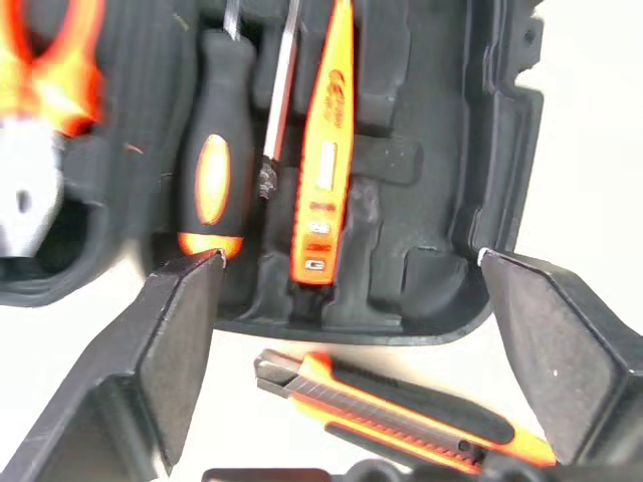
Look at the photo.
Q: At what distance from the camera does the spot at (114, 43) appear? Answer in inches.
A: 5.3 inches
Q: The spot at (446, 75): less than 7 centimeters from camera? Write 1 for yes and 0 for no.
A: 0
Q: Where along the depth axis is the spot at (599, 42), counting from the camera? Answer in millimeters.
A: 168 millimeters
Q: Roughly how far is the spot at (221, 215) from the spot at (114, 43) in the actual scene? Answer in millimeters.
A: 69 millimeters
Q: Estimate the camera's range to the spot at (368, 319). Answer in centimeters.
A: 15.0 centimeters
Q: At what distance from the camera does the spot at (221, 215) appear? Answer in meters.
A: 0.142 meters
